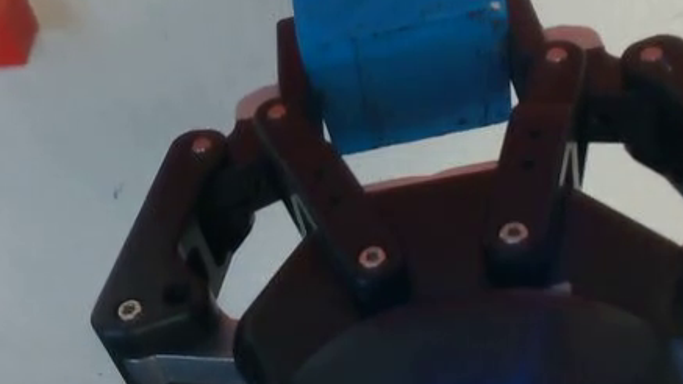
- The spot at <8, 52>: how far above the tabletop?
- It's 3.0 cm up.
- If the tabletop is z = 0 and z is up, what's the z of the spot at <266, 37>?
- Its height is 0.0 cm.
